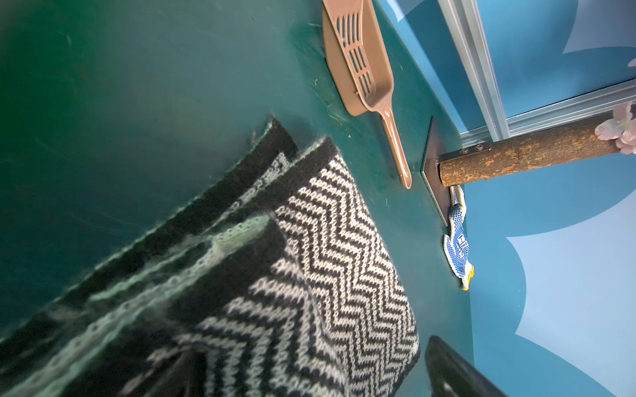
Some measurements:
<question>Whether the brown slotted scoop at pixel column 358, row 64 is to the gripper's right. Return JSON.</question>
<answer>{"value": true}</answer>
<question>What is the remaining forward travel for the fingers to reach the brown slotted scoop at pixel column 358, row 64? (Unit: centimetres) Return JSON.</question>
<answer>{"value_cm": 18.9}</answer>
